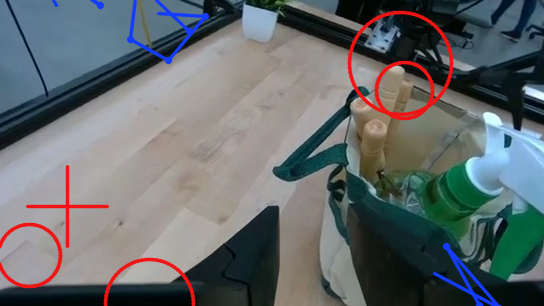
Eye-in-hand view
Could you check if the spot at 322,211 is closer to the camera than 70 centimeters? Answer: Yes
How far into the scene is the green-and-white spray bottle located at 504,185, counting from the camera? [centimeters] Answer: About 18.3 centimeters
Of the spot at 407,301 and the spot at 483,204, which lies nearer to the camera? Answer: The spot at 407,301
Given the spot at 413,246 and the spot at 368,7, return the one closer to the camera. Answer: The spot at 413,246
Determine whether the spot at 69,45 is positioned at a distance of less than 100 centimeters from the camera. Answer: No
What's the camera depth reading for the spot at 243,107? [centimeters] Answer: About 47.7 centimeters
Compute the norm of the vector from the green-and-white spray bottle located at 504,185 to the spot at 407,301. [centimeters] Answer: About 16.6 centimeters
